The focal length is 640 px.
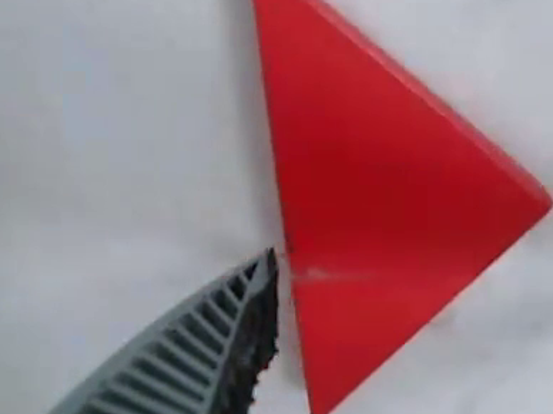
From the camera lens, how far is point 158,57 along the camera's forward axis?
120mm

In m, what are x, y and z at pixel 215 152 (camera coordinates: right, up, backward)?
(-0.012, 0.011, -0.128)

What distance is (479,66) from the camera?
0.380 feet

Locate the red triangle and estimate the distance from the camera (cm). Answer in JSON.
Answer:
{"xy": [371, 191], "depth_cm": 11.9}

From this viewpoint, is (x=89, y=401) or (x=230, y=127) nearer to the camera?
(x=89, y=401)

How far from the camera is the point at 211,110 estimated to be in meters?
0.124

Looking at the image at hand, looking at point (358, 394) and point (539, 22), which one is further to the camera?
point (358, 394)

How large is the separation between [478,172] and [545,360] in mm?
58

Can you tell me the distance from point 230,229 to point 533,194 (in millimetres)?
61

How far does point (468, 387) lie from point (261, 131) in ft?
0.259

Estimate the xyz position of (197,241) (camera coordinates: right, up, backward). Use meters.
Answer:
(-0.017, -0.007, -0.138)

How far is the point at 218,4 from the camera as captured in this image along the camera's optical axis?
0.114m

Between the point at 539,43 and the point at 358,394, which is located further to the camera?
the point at 358,394

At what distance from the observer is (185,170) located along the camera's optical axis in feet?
0.427

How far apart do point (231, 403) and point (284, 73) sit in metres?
0.054

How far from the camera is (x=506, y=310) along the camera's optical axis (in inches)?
5.56

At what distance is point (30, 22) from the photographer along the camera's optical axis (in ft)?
0.388

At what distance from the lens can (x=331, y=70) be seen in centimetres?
10.9
